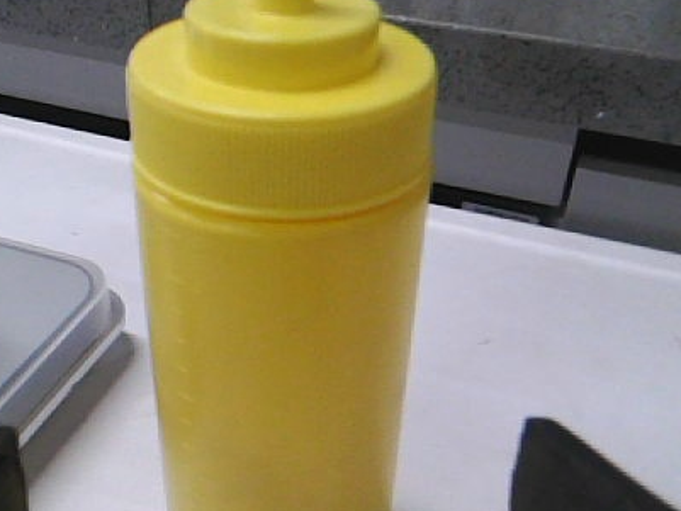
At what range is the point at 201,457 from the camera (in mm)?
185

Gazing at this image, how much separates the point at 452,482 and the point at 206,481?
121mm

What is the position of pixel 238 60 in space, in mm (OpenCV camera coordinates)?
(-18, -34, 146)

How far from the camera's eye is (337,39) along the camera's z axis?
0.148 meters

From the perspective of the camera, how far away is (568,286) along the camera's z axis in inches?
15.19

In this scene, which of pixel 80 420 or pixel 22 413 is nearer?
pixel 22 413

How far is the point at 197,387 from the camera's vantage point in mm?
173

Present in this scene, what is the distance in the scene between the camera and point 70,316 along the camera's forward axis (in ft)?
0.955

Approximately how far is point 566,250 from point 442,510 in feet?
0.573

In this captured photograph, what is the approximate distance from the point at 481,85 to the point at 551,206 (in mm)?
78

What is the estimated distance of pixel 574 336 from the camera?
35.6 centimetres

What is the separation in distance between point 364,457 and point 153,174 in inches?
3.31

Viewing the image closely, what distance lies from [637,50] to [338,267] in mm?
259

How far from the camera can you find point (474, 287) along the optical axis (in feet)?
1.249

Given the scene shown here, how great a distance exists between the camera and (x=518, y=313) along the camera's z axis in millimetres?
367

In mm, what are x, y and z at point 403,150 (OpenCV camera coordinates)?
(11, -19, 154)

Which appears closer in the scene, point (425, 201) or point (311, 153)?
point (311, 153)

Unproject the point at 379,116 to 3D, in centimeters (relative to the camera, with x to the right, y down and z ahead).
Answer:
(0.7, -2.4, 14.7)

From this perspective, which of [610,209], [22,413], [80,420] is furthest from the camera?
[610,209]

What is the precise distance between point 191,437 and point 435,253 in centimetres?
23.5

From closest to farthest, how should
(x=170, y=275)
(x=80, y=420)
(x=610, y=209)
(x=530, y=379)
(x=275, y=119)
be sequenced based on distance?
(x=275, y=119)
(x=170, y=275)
(x=80, y=420)
(x=530, y=379)
(x=610, y=209)

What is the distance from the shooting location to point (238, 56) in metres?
0.145

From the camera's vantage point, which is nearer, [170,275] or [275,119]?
[275,119]
